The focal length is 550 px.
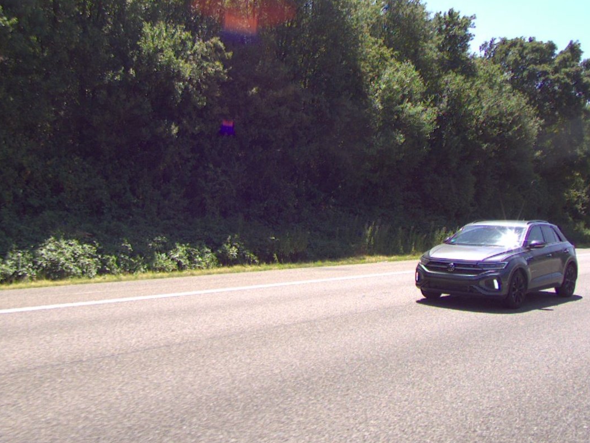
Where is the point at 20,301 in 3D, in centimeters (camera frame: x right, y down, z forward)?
(-490, 138, 927)

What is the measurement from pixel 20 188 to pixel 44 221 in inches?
68.1

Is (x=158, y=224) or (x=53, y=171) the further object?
(x=158, y=224)

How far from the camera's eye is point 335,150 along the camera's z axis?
28.3 metres

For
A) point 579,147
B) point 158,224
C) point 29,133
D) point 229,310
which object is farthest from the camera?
point 579,147

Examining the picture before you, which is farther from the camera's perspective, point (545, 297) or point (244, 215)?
point (244, 215)

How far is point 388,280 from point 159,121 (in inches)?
429

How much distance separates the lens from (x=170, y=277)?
45.6ft

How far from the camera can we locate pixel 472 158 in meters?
38.4

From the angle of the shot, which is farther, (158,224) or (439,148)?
(439,148)

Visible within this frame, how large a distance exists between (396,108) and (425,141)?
3.38 metres

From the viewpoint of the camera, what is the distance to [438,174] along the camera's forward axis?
35.7 meters

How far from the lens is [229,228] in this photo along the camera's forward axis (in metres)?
20.8

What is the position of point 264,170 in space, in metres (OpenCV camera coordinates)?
(-1.44, -2.22, 25.12)

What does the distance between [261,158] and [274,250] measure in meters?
5.65

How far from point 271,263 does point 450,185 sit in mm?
20312

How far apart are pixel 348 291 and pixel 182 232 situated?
382 inches

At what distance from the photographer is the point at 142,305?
935 centimetres

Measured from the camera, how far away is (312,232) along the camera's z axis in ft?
82.7

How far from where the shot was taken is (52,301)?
30.9ft

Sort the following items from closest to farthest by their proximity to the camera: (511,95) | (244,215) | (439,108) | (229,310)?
1. (229,310)
2. (244,215)
3. (439,108)
4. (511,95)

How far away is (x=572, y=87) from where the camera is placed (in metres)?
45.9

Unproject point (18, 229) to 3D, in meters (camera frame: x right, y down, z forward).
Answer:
(-7.96, 0.23, 14.95)
